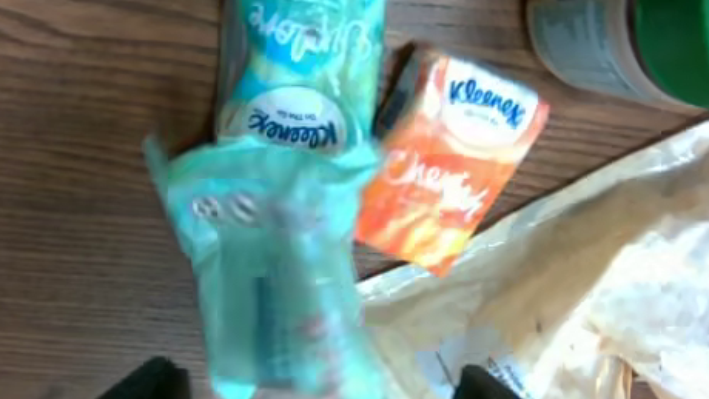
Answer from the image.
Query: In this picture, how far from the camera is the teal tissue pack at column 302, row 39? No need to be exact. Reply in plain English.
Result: Close to 16 centimetres.
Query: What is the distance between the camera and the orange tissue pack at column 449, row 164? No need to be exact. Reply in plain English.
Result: Around 18 centimetres.
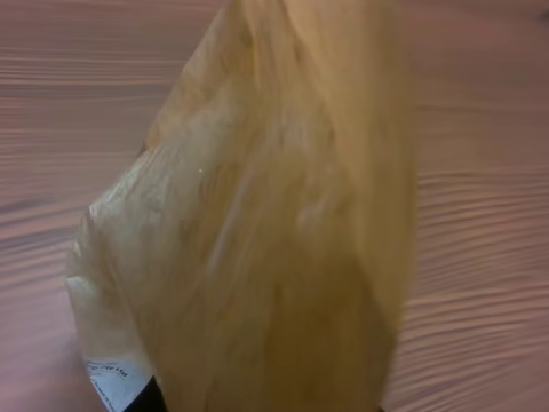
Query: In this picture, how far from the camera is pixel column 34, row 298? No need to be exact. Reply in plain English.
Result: Close to 24 centimetres.
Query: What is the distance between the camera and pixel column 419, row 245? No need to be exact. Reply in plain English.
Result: Around 36 centimetres.
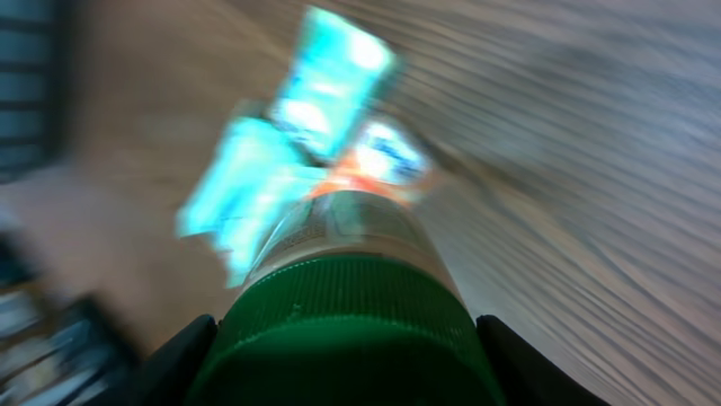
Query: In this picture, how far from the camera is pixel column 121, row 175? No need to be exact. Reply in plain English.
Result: Close to 36 centimetres.
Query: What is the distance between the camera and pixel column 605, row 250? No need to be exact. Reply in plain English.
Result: Around 18 centimetres.
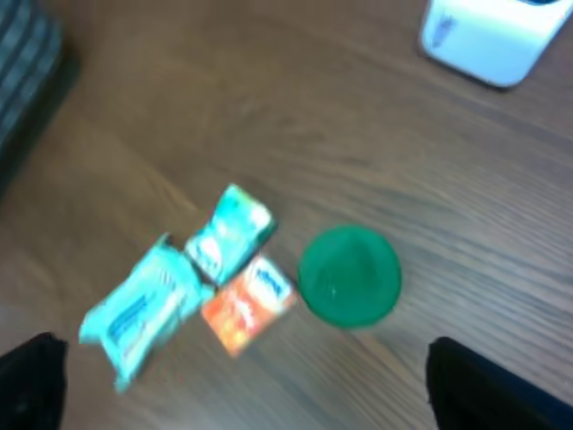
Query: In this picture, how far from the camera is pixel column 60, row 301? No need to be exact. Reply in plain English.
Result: Close to 39 centimetres.
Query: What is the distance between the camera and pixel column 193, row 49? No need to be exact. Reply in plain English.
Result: Around 43 centimetres.
